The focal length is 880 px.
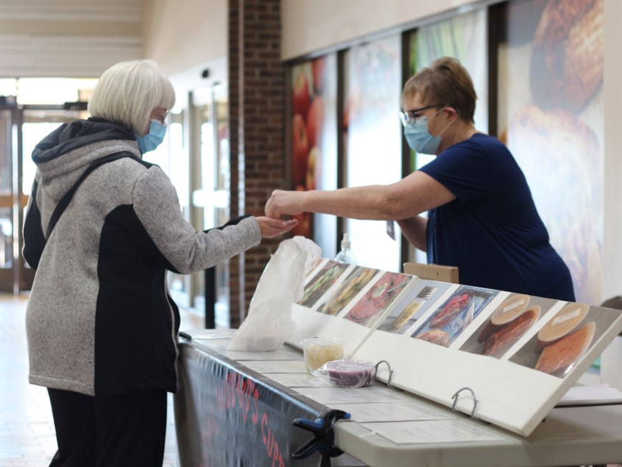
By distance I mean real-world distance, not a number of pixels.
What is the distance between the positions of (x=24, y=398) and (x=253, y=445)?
4.46 meters

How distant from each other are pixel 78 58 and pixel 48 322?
11.5m

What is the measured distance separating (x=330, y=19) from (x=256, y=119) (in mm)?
1528

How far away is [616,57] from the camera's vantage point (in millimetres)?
4495

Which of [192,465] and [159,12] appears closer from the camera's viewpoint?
[192,465]

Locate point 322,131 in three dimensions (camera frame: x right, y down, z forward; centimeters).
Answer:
(11, -96, 830)

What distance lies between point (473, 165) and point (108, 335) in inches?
47.2

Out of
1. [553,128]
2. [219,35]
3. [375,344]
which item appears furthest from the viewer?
[219,35]

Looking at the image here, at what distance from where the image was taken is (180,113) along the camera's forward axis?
1212 cm

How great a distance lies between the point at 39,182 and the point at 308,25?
603cm

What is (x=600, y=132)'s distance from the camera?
4.83 metres

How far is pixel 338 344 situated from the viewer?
246 centimetres

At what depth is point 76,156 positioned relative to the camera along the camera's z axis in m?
2.44

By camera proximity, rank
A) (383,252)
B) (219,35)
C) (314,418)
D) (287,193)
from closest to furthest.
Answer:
(314,418)
(287,193)
(383,252)
(219,35)

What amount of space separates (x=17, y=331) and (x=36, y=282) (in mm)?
7721

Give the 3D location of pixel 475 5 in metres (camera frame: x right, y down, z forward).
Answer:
(1.06, -1.47, 5.70)

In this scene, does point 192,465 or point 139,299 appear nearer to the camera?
point 139,299

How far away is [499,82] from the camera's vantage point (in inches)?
225

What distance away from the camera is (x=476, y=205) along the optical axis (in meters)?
2.76

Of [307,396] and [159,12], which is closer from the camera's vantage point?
[307,396]

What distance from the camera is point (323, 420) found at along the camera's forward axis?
1.87 metres

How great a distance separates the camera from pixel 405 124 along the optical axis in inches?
120

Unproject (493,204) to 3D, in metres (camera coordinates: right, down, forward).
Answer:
(0.56, -0.09, 2.74)
